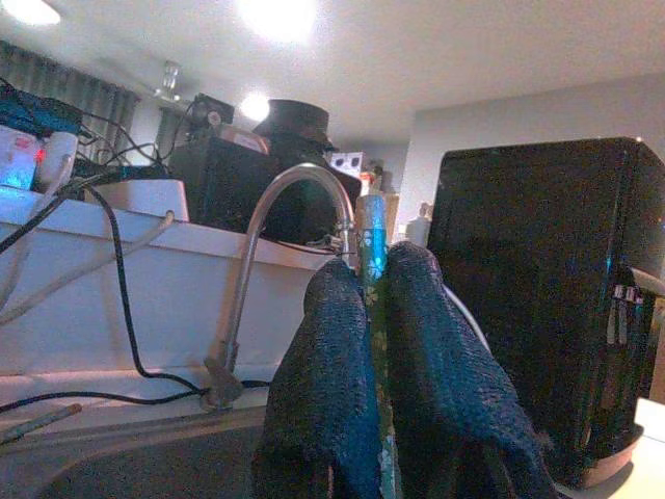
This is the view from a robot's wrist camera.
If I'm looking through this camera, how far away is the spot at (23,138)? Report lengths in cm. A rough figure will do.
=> 43 centimeters
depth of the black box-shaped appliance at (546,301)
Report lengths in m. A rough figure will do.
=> 0.51 meters
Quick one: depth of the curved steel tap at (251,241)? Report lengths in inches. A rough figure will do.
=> 20 inches
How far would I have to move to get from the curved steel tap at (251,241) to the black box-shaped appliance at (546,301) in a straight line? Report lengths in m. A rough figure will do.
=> 0.37 meters
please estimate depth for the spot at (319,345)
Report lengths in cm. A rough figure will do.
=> 7 centimeters
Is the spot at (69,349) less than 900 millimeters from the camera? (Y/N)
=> Y
